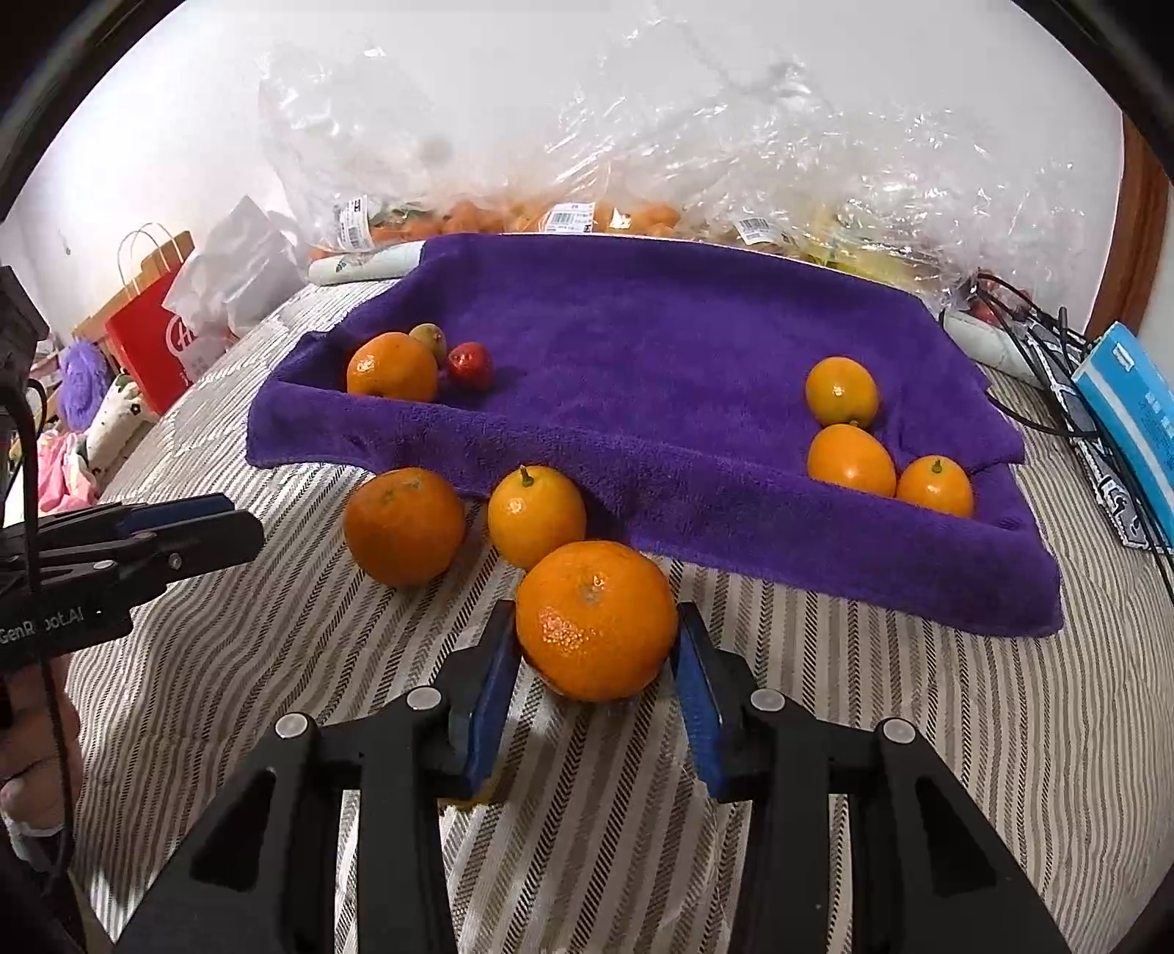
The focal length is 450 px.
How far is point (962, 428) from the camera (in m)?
0.15
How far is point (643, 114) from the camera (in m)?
0.28
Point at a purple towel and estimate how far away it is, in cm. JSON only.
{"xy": [654, 369], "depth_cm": 21.7}
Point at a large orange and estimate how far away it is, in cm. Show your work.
Location: (596, 610)
Edge pixels: (516, 621), (676, 621)
Span in pixels = 676 - 516 = 160 px
True span ≈ 3.8 cm
Distance from the camera = focal length · true span / span in pixels = 450 · 3.8 / 160 = 10.7 cm
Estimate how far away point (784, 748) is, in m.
0.06
